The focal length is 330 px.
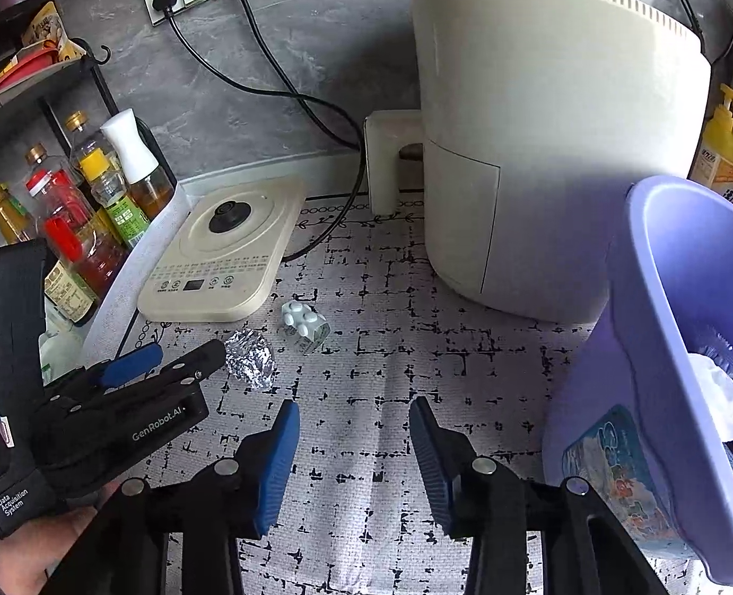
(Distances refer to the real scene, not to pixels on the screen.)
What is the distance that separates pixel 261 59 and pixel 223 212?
7.66 inches

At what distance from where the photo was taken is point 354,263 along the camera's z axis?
1.063ft

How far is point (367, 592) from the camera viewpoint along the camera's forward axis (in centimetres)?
14.1

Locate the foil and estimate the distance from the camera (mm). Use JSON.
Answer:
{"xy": [249, 357], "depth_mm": 222}

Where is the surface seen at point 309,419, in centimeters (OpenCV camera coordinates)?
(-4.2, 9.0, 22.7)

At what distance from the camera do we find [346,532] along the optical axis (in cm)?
16.9

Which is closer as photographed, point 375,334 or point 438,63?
point 438,63

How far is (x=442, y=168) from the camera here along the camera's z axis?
0.652ft

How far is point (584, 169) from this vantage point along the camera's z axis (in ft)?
0.45

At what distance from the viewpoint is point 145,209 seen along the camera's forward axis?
370mm

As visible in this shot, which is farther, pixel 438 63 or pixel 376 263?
pixel 376 263

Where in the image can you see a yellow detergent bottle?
[729,153]

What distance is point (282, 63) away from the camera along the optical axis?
0.30 metres

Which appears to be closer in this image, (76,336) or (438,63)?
(438,63)

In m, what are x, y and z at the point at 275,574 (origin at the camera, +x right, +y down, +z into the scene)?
(-0.059, 0.183, 0.152)

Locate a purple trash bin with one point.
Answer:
(697, 297)

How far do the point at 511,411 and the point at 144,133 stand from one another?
530 millimetres

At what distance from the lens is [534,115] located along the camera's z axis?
0.13m

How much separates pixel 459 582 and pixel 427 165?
0.941 ft

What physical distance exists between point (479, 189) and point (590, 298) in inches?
4.80
